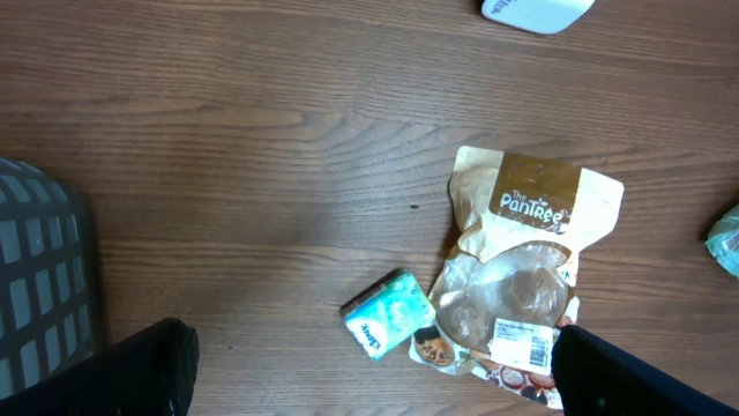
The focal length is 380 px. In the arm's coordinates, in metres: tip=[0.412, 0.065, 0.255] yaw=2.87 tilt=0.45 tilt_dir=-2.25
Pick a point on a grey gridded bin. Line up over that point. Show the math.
Grey gridded bin: at (50, 317)
Going straight down, the gripper lands at: (318, 233)
Error right in the picture ≈ -0.170 m
Error up in the picture ≈ -0.040 m
Picture right, in the arm's axes = (cos(yaw), sin(yaw)) = (cos(2.87), sin(2.87)) = (-0.963, 0.268)
Picture up, in the arm's axes = (-sin(yaw), cos(yaw)) = (-0.268, -0.963)
Move = error right · picture right + error up · picture up = -0.170 · (-0.963, 0.268) + (-0.040) · (-0.268, -0.963) = (0.174, -0.007) m
New position = tip + move = (0.412, 0.065) + (0.174, -0.007) = (0.586, 0.058) m
Length of the move = √(0.174² + (-0.007)²) = 0.174 m
Lined up before moving (within 0.02 m)? 0.174 ≥ 0.02, so no
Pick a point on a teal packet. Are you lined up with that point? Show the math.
Teal packet: at (390, 310)
Going straight down, the gripper lands at: (318, 233)
Error right in the picture ≈ 0.064 m
Error up in the picture ≈ -0.068 m
Picture right, in the arm's axes = (cos(yaw), sin(yaw)) = (cos(2.87), sin(2.87)) = (-0.963, 0.268)
Picture up, in the arm's axes = (-sin(yaw), cos(yaw)) = (-0.268, -0.963)
Move = error right · picture right + error up · picture up = 0.064 · (-0.963, 0.268) + (-0.068) · (-0.268, -0.963) = (-0.043, 0.083) m
New position = tip + move = (0.412, 0.065) + (-0.043, 0.083) = (0.369, 0.148) m
Length of the move = √((-0.043)² + 0.083²) = 0.093 m
Lined up (within 0.02 m)? 0.093 ≥ 0.02, so no
